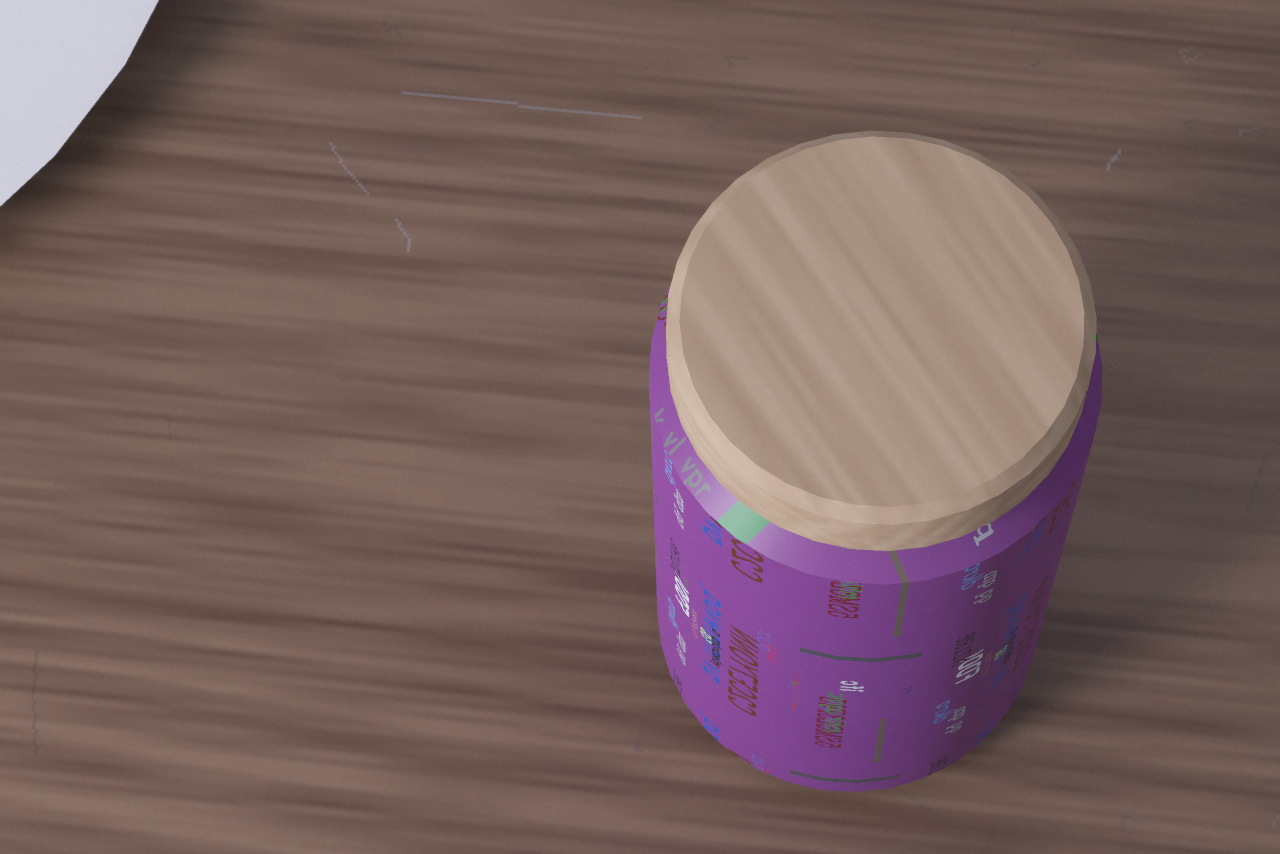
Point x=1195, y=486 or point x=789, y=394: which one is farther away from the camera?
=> point x=1195, y=486
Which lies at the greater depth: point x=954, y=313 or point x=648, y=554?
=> point x=648, y=554
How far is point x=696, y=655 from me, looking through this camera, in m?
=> 0.595 m
